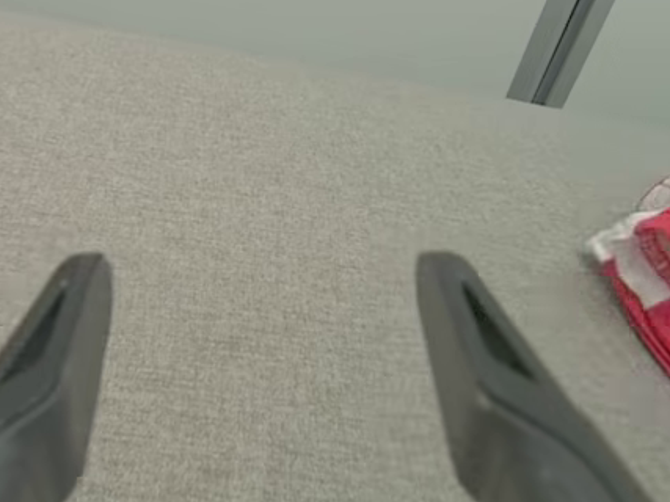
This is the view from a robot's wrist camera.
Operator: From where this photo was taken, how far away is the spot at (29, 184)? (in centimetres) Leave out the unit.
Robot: 27.5
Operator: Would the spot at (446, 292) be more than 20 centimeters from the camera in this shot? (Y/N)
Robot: N
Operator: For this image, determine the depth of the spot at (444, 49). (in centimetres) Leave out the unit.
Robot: 77.3
